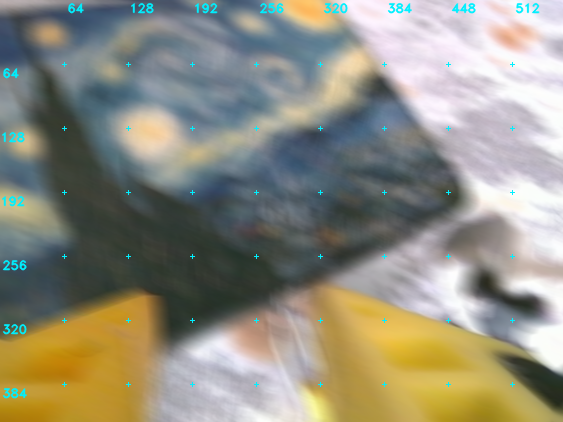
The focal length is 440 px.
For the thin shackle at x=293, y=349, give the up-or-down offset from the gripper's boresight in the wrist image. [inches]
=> down: 5.7
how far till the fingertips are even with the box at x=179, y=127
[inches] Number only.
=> 4.9
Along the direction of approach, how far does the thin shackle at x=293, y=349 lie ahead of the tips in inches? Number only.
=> 4.4
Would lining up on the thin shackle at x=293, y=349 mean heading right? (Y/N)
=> Y
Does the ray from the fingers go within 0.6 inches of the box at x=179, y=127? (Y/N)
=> N
